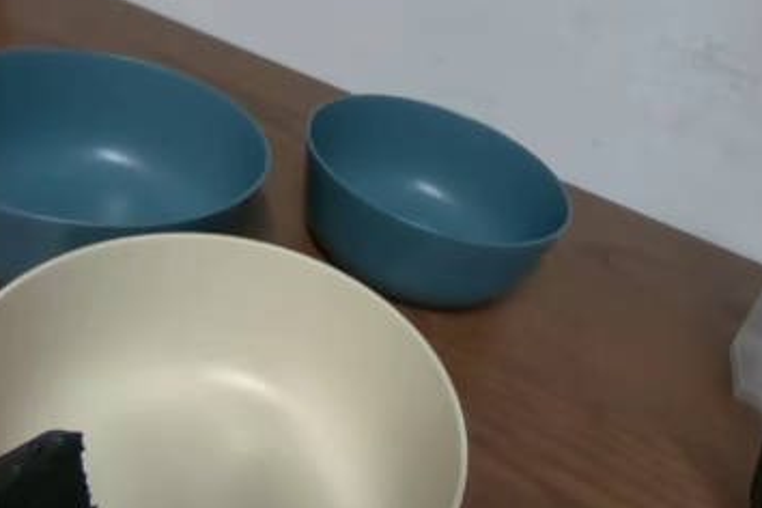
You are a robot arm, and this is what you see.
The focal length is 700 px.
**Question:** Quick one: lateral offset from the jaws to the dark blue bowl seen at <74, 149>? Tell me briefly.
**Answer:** 19.3 cm left, roughly.

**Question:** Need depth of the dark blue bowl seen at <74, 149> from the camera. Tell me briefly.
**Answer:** Estimated at 40.3 cm.

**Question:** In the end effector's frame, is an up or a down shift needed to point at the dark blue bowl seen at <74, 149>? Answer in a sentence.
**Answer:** Move down.

